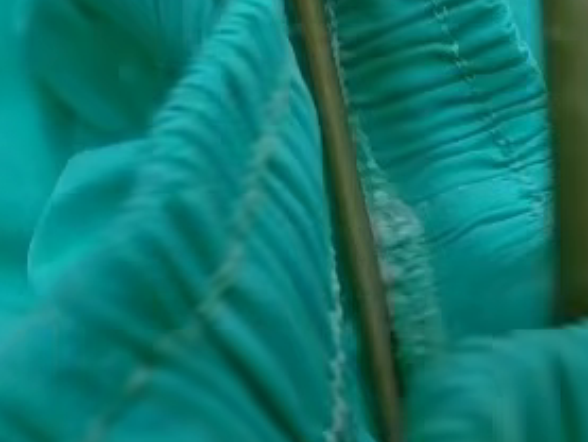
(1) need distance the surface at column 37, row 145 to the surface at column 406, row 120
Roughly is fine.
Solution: 7 centimetres
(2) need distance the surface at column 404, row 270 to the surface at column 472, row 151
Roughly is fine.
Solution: 2 centimetres
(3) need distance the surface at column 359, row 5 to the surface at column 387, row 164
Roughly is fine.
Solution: 2 centimetres
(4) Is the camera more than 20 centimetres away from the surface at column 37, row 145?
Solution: No
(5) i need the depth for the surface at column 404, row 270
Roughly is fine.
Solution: 10 centimetres
